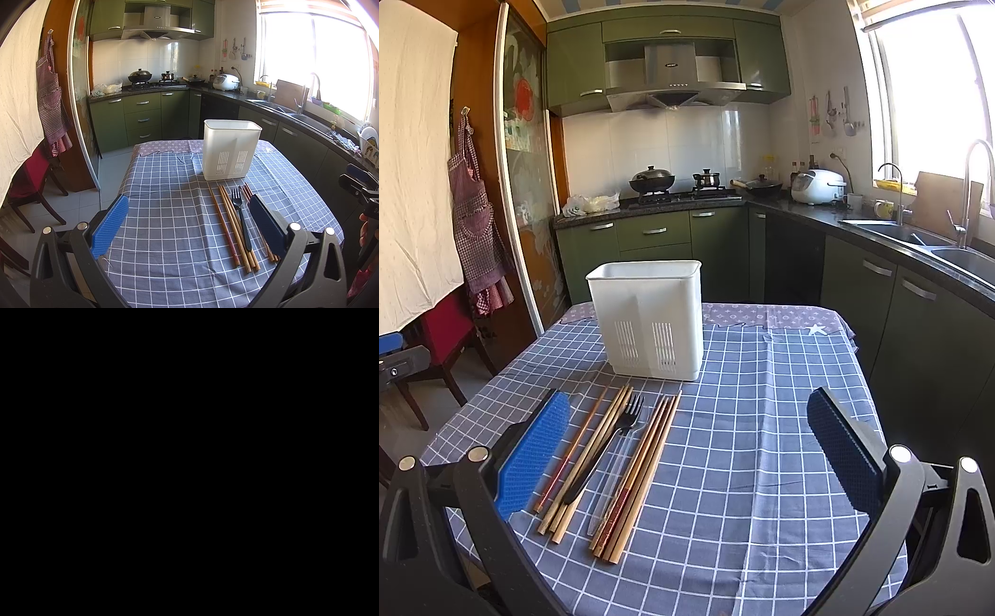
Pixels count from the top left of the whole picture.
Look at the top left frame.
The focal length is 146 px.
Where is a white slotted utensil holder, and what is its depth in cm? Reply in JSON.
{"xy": [230, 150], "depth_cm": 35.9}
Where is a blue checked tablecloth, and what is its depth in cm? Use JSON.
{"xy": [170, 213], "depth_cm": 31.9}
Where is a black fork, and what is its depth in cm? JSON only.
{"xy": [245, 237], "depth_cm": 25.7}
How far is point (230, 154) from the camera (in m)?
0.368
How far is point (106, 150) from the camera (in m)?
1.672
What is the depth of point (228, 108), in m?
1.295
